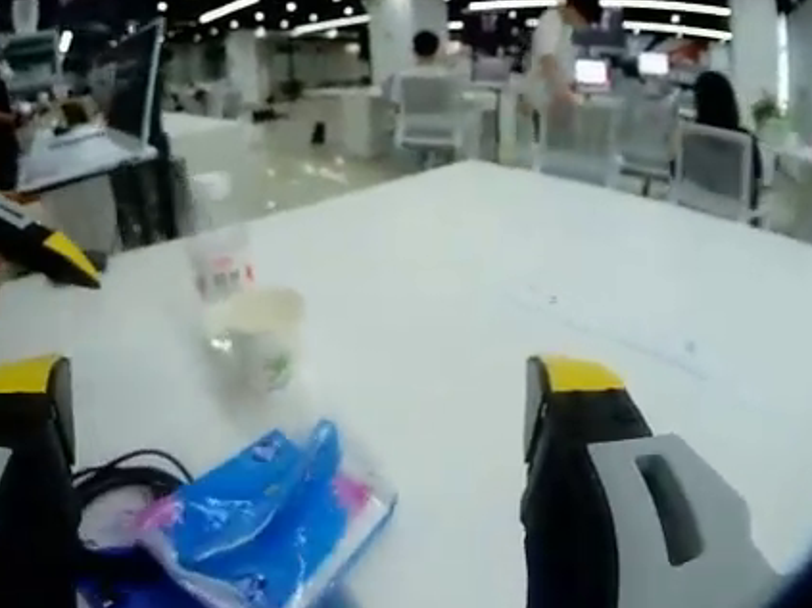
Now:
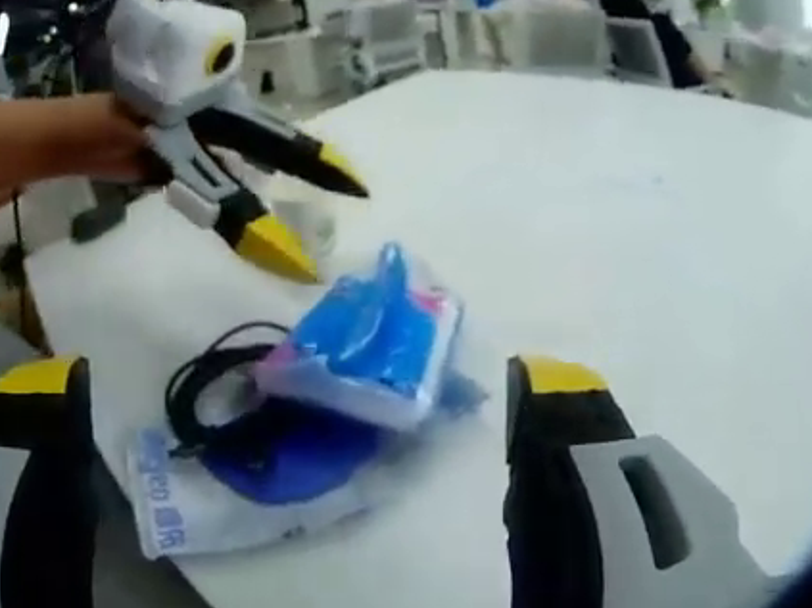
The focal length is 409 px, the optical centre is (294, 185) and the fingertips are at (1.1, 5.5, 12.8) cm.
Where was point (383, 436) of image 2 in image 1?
out of view
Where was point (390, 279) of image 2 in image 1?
[318, 458]
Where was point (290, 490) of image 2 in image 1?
out of view
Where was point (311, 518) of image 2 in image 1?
out of view
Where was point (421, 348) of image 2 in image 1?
[312, 555]
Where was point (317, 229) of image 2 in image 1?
[268, 362]
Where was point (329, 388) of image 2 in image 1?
[181, 574]
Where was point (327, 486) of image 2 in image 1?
out of view
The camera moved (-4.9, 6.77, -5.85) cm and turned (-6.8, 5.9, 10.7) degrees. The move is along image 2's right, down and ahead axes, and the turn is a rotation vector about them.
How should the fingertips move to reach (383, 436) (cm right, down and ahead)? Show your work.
In image 1: out of view, so can't triangulate
Depth by eye ≈ 20.3 cm
Right of the camera ≈ 5.2 cm
Down from the camera ≈ 14.7 cm
From the fingertips = (right, down, depth) - fingertips = (5.2, 14.7, 20.3) - (1.1, 5.5, 12.8) = (4.1, 9.2, 7.5) cm
Between the fingers? no
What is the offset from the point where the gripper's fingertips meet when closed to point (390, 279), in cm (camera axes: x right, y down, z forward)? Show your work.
In image 1: (318, 458)
Lens distortion: too large to triangulate
Depth by eye ≈ 26.3 cm
Right of the camera ≈ 6.4 cm
Down from the camera ≈ 6.2 cm
From the fingertips = (right, down, depth) - fingertips = (6.4, 6.2, 26.3) - (1.1, 5.5, 12.8) = (5.3, 0.7, 13.5) cm
Between the fingers? no
